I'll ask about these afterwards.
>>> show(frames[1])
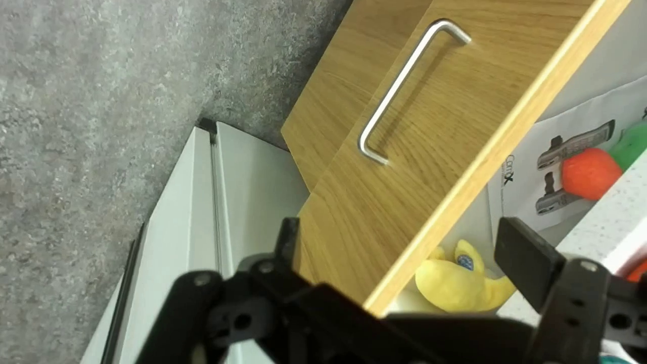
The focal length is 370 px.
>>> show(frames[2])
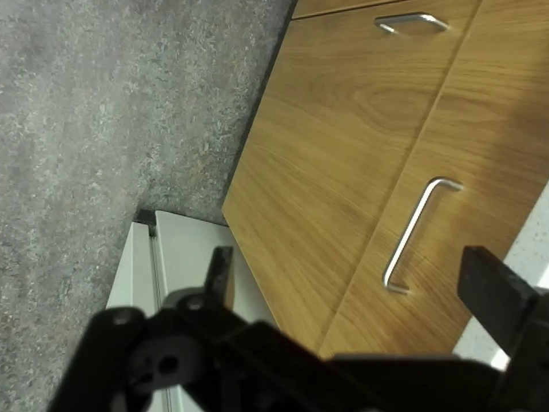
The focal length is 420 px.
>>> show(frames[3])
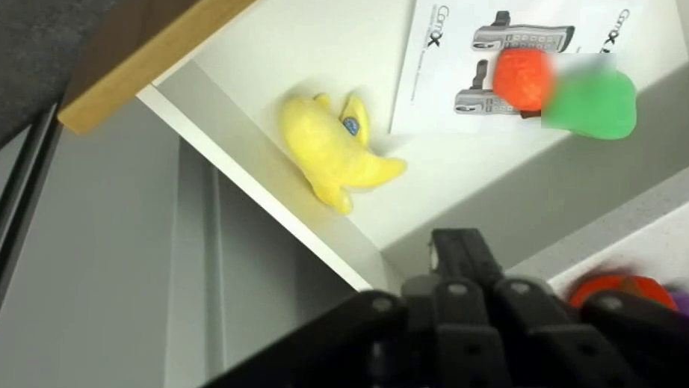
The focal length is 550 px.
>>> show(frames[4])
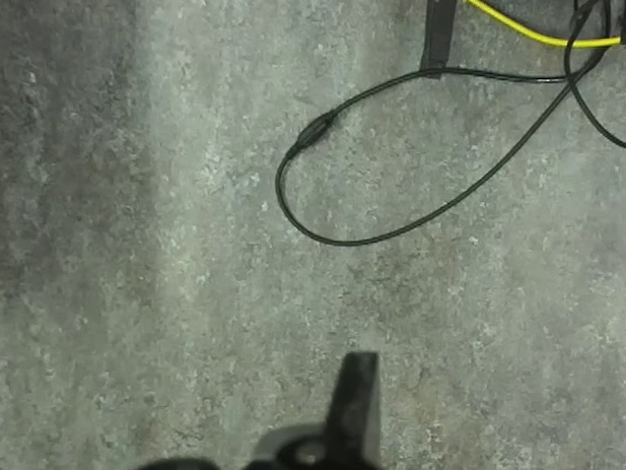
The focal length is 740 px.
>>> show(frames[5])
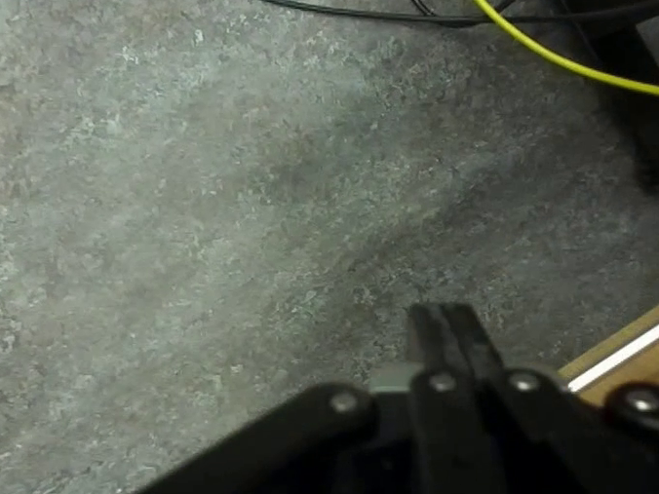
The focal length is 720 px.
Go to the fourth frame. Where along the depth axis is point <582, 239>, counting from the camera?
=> 1.303 metres
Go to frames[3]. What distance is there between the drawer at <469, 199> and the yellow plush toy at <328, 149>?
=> 0.197 metres
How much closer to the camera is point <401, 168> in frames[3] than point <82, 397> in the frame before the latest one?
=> 1.188 metres
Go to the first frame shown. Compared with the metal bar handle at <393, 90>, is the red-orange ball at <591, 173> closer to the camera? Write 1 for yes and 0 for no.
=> 0
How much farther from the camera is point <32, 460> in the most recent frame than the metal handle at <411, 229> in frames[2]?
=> 0.708 metres
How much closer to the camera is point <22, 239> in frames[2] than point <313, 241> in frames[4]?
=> 0.430 metres
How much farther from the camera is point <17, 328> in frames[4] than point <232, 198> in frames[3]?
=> 1.060 metres
